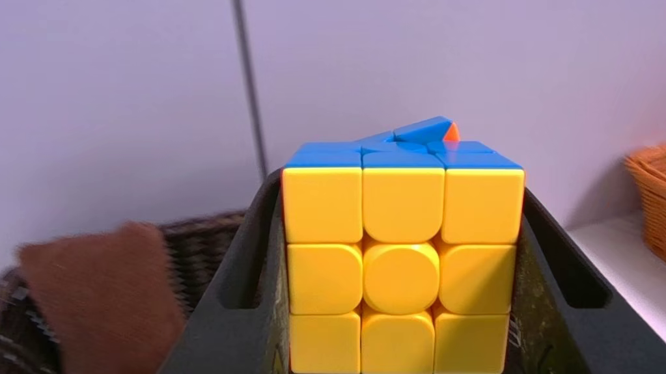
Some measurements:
deeper of the puzzle cube and the brown cloth: The brown cloth.
the puzzle cube span across: 2 centimeters.
